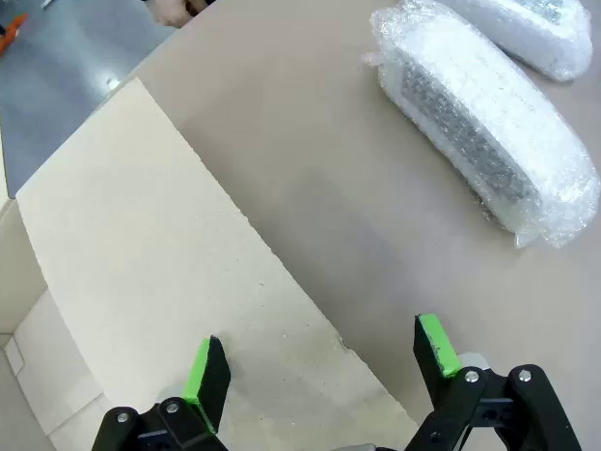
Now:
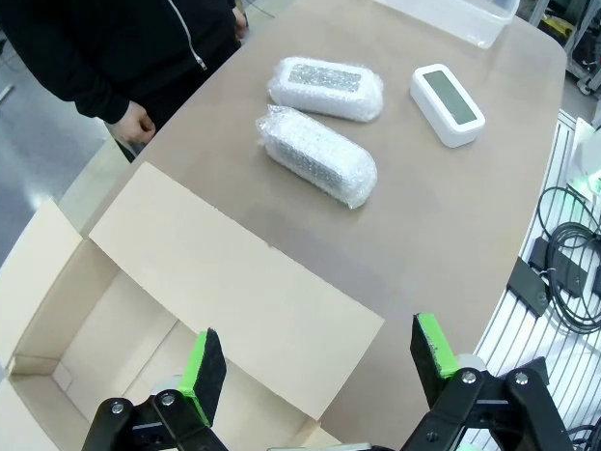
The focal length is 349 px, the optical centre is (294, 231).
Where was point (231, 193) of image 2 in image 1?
[294, 143]
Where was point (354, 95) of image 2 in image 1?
[555, 28]
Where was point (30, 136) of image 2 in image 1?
[97, 17]
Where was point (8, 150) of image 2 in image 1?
[71, 30]
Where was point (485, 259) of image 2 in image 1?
out of view
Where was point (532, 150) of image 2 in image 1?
out of view
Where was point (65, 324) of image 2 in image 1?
[10, 301]
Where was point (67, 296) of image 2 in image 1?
[3, 272]
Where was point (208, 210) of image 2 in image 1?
[215, 206]
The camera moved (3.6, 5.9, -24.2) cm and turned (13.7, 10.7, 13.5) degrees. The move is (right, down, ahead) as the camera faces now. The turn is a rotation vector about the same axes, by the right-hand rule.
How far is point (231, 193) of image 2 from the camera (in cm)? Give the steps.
Same point in image 1: (294, 143)
Lens distortion: small
Without the rotation = (294, 143) rotated by (-13.7, -10.7, -13.5) degrees = (219, 237)
Shift in y = 237 - 193 = 44 px
Pixels from centre = 237 - 231 = 6 px
Depth = (focal length * move down - pixels from centre * move ahead) / shift = (349 * 5.9 - 6 * (-24.2)) / 44 = (2059.1 - (-145.2)) / 44 = 2204.3 / 44 = 50.1 cm
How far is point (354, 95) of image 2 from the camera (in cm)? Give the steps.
Same point in image 1: (555, 28)
Lens distortion: too large to triangulate
Depth by eye ≈ 48.7 cm
